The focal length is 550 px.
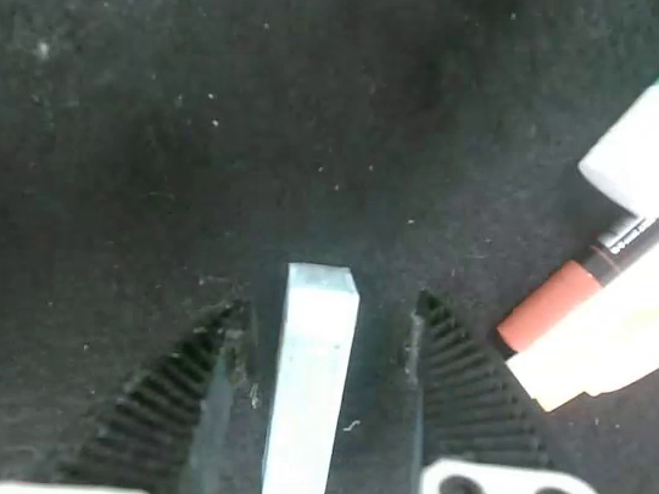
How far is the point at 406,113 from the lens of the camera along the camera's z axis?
0.125 meters

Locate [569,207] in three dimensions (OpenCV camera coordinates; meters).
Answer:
(0.058, -0.010, 0.138)

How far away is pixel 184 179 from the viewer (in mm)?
124

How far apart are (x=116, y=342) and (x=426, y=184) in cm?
8.5

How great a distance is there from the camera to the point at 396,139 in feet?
0.417

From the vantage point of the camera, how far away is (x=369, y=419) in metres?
0.153

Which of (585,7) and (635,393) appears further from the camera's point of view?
(635,393)

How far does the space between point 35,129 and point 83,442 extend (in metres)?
0.069

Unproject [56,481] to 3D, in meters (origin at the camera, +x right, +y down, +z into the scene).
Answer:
(-0.039, 0.033, 0.078)

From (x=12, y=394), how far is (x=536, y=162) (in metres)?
0.141

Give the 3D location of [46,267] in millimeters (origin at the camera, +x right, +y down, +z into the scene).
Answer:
(-66, 5, 127)

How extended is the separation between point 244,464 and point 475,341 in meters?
0.078

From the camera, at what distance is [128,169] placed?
12.2cm

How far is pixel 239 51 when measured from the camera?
11.6 cm

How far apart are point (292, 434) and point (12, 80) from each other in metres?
0.100

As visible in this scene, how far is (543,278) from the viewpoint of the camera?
0.144 m

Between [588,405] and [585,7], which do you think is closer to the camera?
[585,7]

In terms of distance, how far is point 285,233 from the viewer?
13.1cm

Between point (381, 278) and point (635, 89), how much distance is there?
72 millimetres

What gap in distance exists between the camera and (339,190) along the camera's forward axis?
12.9 cm
